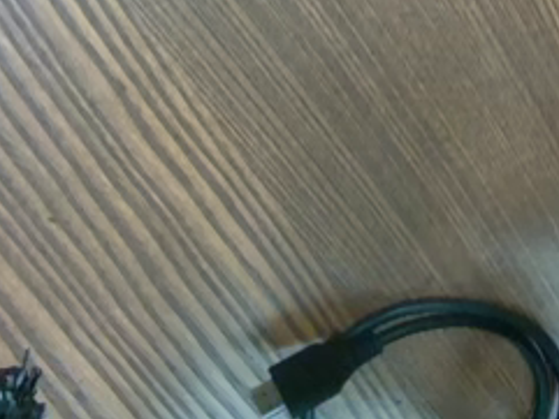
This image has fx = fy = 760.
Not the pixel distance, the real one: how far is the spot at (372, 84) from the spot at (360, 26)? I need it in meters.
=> Just about 0.02 meters.
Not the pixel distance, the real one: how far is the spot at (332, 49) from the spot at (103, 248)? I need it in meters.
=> Just about 0.11 meters.
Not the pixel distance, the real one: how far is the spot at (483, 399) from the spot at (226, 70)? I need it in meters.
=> Just about 0.18 meters.
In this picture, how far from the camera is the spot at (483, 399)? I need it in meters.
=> It's about 0.32 meters away.
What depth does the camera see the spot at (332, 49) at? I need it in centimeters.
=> I'd say 26 centimeters.
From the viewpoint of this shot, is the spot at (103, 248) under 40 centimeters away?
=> Yes.
